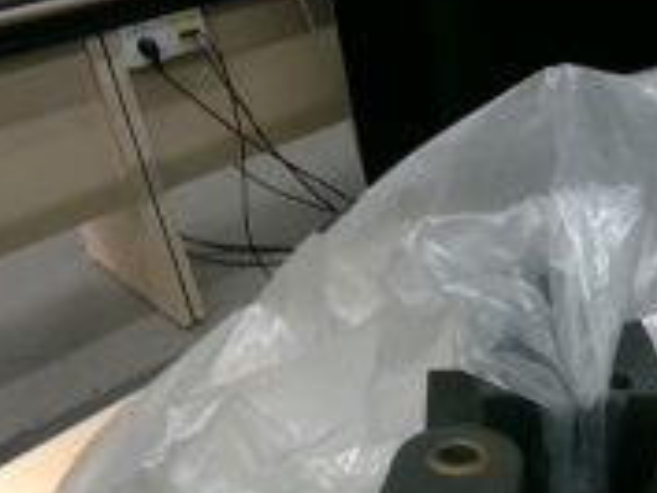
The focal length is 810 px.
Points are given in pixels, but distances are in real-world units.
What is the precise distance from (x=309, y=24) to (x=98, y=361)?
90.1 centimetres

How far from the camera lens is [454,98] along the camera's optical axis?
146.0 cm

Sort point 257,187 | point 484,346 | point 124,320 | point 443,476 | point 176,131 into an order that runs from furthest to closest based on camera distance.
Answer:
point 257,187
point 124,320
point 176,131
point 484,346
point 443,476

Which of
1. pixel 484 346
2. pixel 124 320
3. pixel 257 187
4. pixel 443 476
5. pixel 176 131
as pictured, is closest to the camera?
pixel 443 476

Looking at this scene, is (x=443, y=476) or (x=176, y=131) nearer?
(x=443, y=476)

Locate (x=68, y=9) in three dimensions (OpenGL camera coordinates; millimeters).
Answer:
(-332, 311, -1144)

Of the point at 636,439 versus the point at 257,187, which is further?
the point at 257,187

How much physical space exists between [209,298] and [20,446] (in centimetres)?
52.4

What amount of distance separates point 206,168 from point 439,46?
653 mm

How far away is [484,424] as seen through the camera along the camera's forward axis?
3.29 inches

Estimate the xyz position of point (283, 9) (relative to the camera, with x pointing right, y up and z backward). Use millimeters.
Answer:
(-88, 517, -1820)

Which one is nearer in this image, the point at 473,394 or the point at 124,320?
the point at 473,394

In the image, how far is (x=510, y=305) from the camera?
9.1 cm

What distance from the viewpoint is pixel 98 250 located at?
2.304m

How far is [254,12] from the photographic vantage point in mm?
1782

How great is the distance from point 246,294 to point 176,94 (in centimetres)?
50.9

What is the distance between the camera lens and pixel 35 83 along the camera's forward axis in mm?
1612

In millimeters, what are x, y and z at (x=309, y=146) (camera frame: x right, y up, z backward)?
(-40, 269, -2231)

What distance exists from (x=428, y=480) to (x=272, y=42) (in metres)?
1.829

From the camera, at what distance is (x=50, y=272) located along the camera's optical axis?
238.3cm

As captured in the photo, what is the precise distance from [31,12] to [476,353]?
1.180 metres

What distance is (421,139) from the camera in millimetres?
1596

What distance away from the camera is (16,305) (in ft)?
7.345
